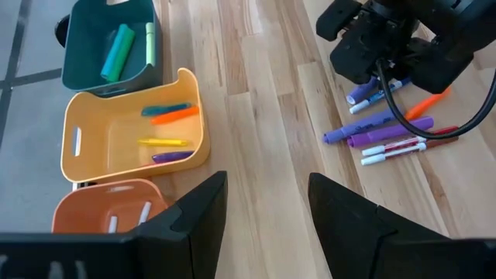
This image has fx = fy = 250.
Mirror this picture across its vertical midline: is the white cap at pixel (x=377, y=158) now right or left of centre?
left
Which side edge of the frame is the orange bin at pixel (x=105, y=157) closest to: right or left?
left
